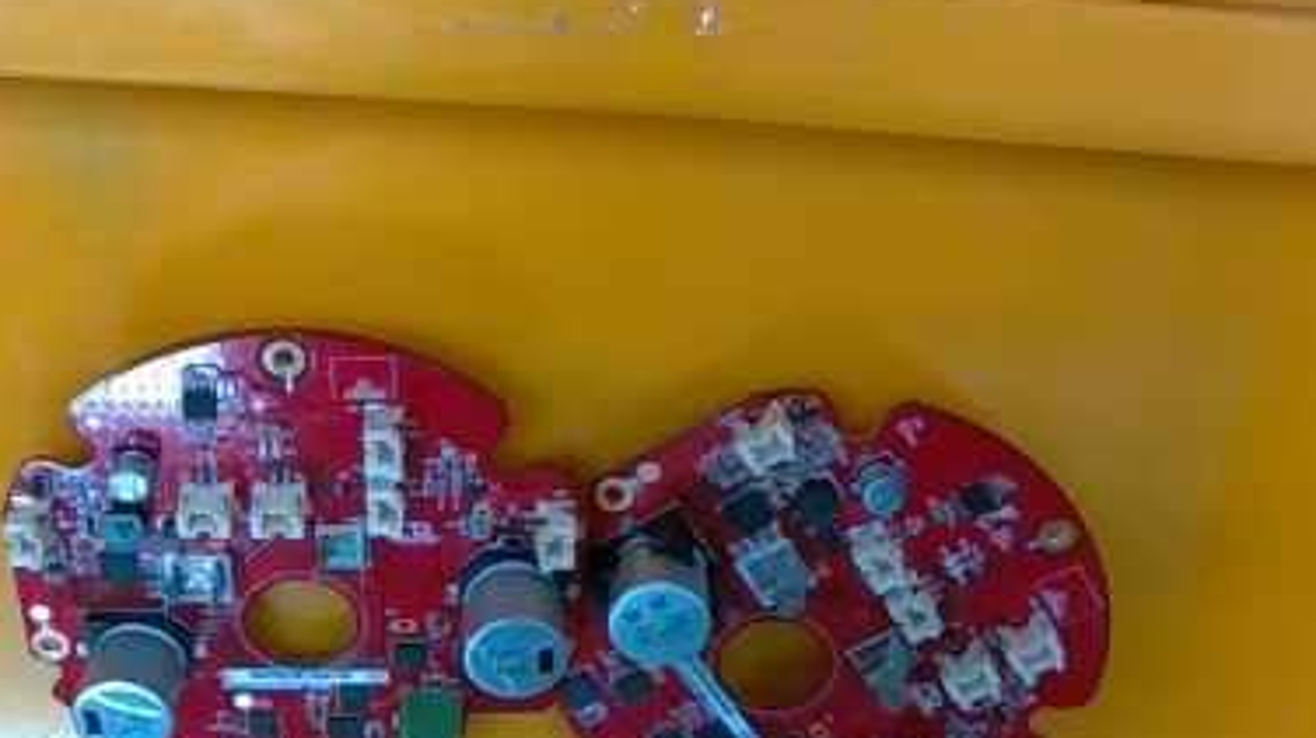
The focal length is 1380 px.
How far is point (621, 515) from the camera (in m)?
0.221
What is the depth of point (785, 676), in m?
0.233
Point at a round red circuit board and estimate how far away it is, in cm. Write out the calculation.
Location: (936, 578)
Edges: (589, 587), (1100, 672)
Apparent span = sqrt((1100 - 589)**2 + (672 - 587)**2) = 518 px
Actual span ~ 8.8 cm
Distance from the camera = focal length * actual span / apparent span = 1380 * 8.8 / 518 = 23.4 cm
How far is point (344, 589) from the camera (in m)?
0.222
